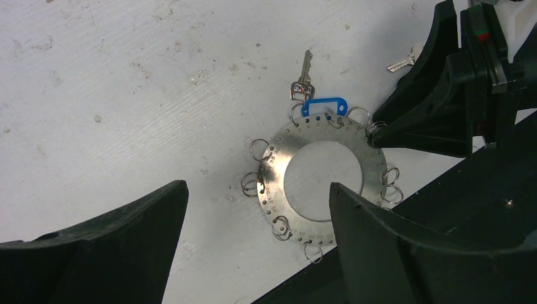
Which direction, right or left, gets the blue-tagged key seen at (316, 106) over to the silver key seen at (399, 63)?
right
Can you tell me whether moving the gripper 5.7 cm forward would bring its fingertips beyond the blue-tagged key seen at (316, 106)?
Nope
